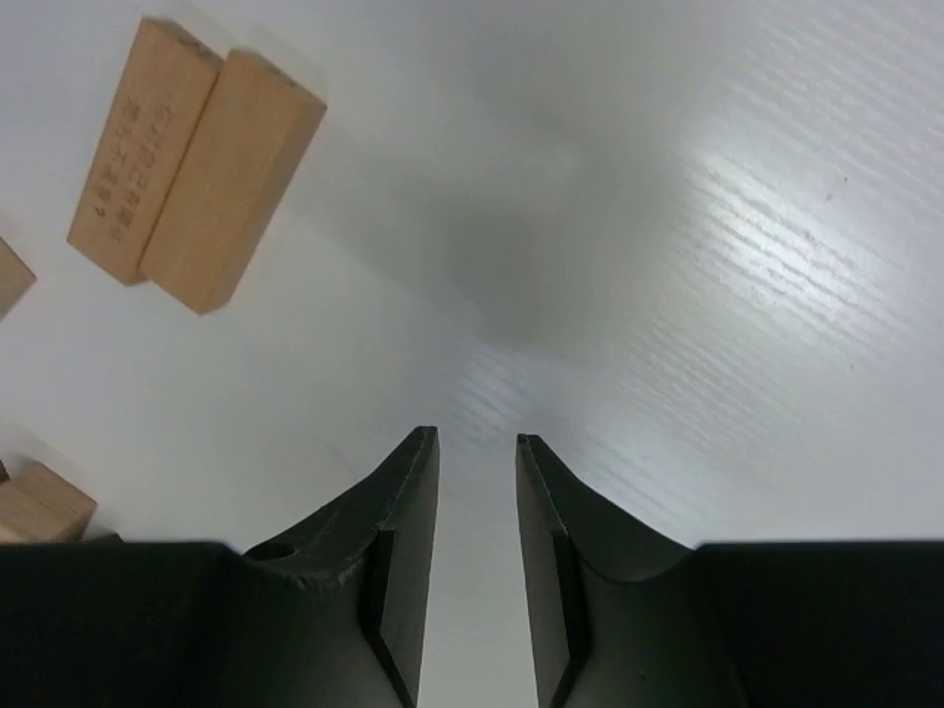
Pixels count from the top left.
the light tan wood block @ 260,118 length estimate: 0.075 m
the light tan wood block @ 260,118 z distance from camera: 0.155 m
